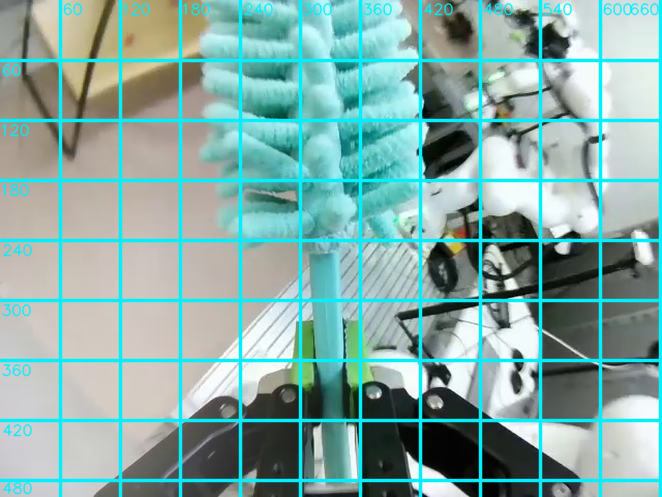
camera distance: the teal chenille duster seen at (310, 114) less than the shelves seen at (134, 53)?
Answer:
yes
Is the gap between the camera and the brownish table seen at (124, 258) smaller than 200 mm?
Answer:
no
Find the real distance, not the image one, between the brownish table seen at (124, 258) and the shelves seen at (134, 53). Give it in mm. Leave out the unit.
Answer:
297
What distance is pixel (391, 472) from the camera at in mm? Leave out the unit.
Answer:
76
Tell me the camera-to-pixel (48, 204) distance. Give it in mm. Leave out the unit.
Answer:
437
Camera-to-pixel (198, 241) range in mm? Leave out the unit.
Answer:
591
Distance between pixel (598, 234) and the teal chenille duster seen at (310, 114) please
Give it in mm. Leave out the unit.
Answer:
4471
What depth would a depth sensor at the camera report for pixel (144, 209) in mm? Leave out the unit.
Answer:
540
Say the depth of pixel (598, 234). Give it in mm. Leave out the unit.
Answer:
3440
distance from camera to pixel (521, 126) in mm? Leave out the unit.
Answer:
2349
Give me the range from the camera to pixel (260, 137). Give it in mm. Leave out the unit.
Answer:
96
